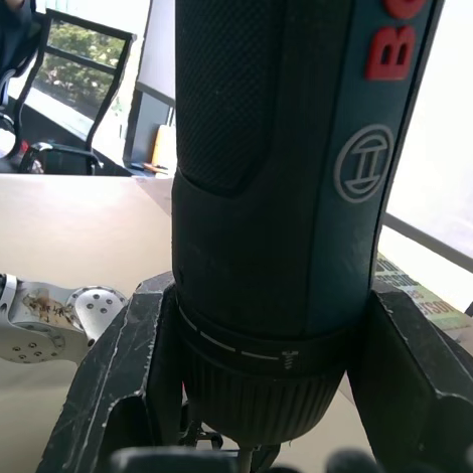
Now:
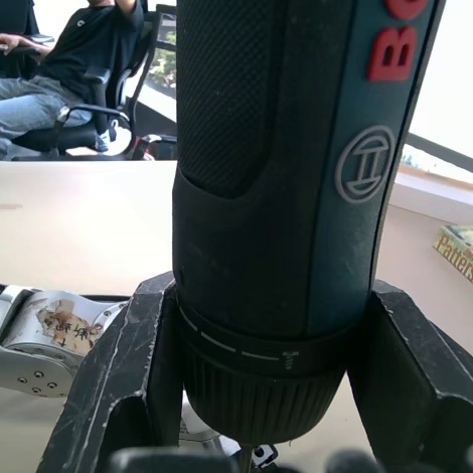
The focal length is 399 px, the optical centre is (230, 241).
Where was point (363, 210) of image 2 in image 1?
on the gripper
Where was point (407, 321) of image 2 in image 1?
on the gripper
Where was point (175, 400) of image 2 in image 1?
on the gripper
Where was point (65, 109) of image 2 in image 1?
out of view
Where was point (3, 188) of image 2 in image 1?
out of view
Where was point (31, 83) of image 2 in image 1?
out of view
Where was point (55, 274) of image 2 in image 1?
out of view
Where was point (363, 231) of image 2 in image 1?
on the gripper
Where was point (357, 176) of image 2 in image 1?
on the gripper
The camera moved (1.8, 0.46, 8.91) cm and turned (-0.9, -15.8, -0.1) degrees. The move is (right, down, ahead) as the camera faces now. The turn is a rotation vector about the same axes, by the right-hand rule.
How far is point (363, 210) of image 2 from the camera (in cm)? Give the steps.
In image 1: it moves with the camera, so can't triangulate
Depth ≈ 6.0 cm
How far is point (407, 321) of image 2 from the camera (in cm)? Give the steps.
In image 1: it moves with the camera, so can't triangulate
Depth ≈ 6.8 cm
